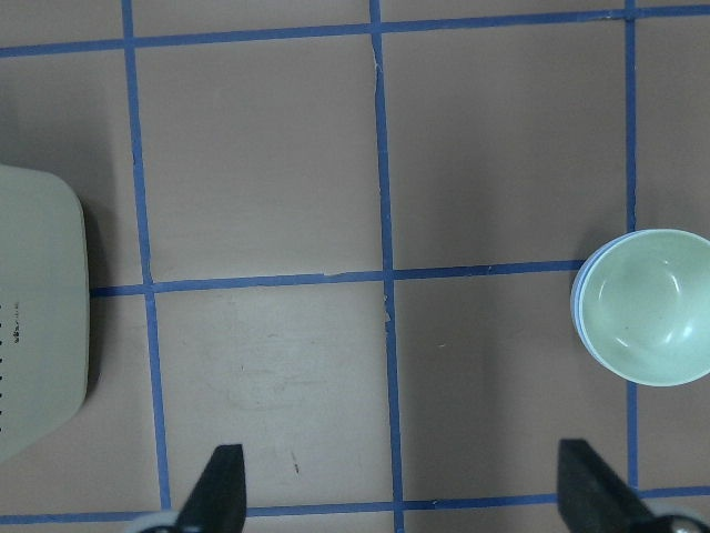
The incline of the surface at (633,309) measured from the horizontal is 2°.
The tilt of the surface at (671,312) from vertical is 68°.
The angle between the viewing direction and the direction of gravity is 5°.
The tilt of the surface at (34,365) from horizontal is 86°.
